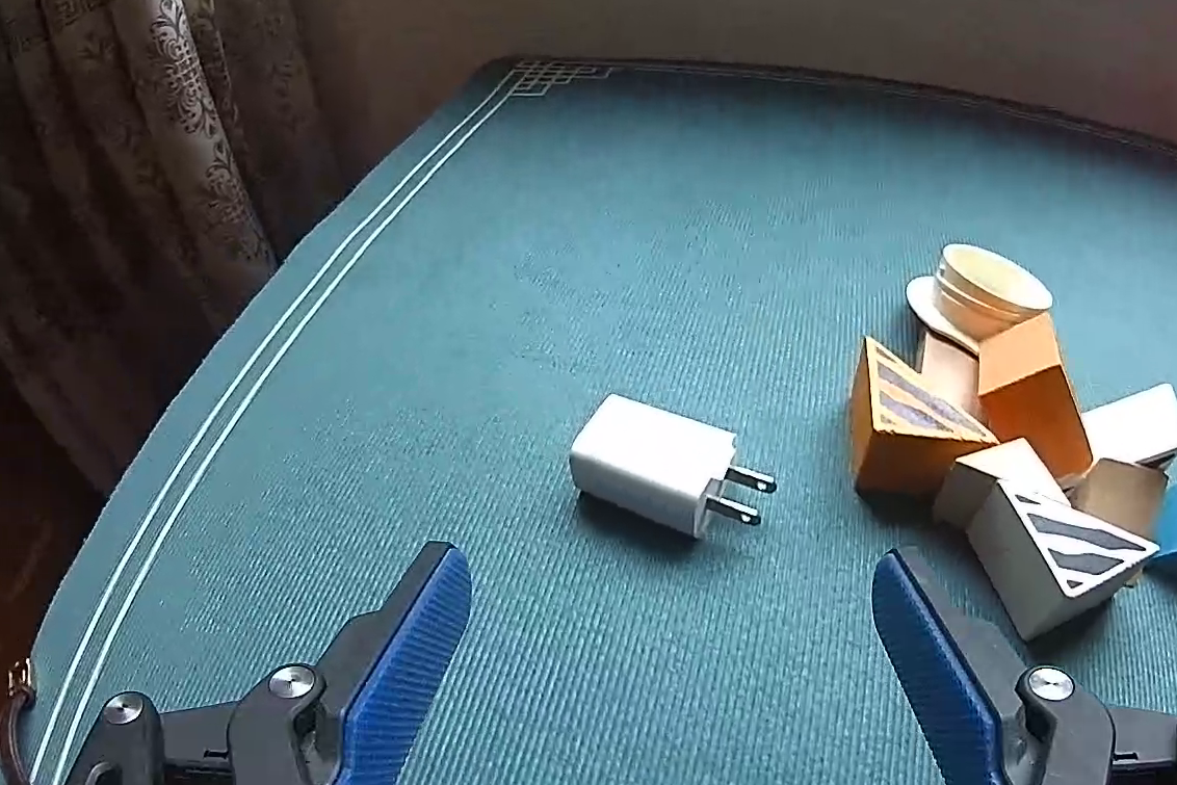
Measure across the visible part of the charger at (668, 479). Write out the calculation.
Physical size ≈ 3.2 cm
Endpoints: (653, 520), (692, 420)
Size in the image = √((692 − 653)² + (520 − 420)²) = 107 px
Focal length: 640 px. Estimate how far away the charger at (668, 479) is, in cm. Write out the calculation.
Distance from the camera = focal length × physical size ÷ size in the image = 640 × 3.2 ÷ 107 = 19.1 cm
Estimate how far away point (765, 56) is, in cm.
47.5
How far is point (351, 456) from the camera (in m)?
0.21
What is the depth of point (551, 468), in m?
0.21
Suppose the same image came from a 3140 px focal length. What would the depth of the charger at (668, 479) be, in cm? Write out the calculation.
Distance from the camera = focal length × physical size ÷ size in the image = 3140 × 3.2 ÷ 107 = 93.9 cm
